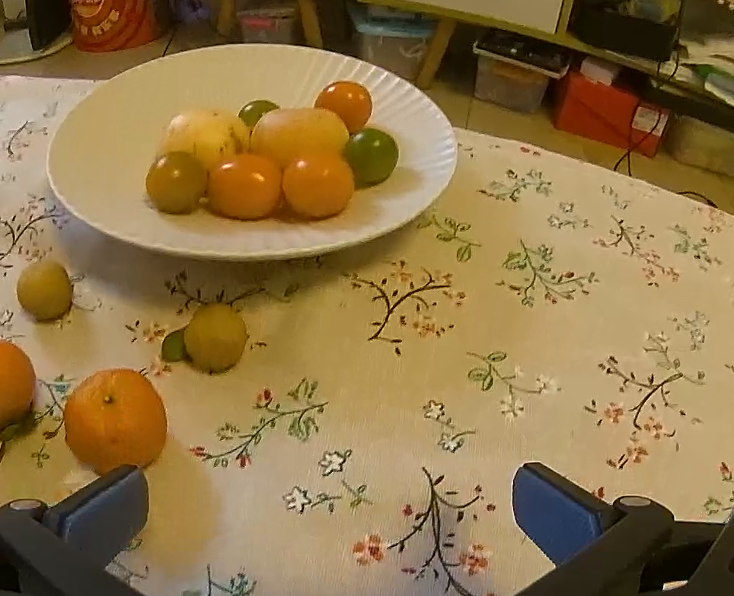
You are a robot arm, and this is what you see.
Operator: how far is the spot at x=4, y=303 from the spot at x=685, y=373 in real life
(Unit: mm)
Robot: The distance of the spot at x=685, y=373 from the spot at x=4, y=303 is about 333 mm.
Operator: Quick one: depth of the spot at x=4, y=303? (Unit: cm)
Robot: From the lens, the spot at x=4, y=303 is about 23.4 cm away.
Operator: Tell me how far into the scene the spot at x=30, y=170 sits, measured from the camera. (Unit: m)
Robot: Seen from the camera, the spot at x=30, y=170 lies at a depth of 0.296 m.
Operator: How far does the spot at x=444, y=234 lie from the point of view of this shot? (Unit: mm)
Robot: From where the picture was taken, the spot at x=444, y=234 is about 287 mm away.
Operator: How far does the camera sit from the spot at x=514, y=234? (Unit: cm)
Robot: The spot at x=514, y=234 appears at a camera distance of 29.5 cm.
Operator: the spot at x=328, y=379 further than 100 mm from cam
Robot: Yes
